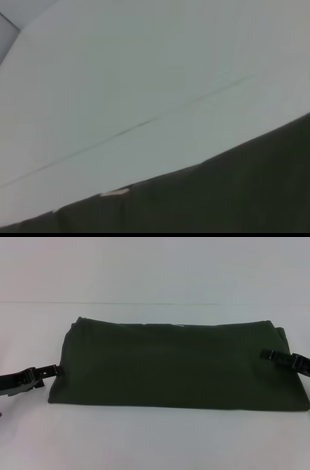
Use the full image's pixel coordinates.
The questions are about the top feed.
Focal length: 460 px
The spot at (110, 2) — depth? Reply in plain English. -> From the viewpoint of this photo, the spot at (110, 2) is 79.9 centimeters away.
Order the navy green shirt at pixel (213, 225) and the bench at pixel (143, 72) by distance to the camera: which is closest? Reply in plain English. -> Comparing the navy green shirt at pixel (213, 225) and the bench at pixel (143, 72), the smaller distance from the camera belongs to the navy green shirt.
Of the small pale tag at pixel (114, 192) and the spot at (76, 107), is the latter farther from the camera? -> yep
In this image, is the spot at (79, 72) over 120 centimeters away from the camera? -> nope
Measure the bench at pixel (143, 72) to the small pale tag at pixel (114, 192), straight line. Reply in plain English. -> As the crow flies, the bench at pixel (143, 72) to the small pale tag at pixel (114, 192) is 16.8 centimeters.
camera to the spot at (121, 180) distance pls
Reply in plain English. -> From where the picture was taken, the spot at (121, 180) is about 42.9 centimeters away.
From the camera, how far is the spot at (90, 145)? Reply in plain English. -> The spot at (90, 145) lies at roughly 51.6 centimeters from the camera.
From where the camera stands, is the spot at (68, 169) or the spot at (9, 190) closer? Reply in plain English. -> Out of the spot at (68, 169) and the spot at (9, 190), closest to the camera is the spot at (68, 169).
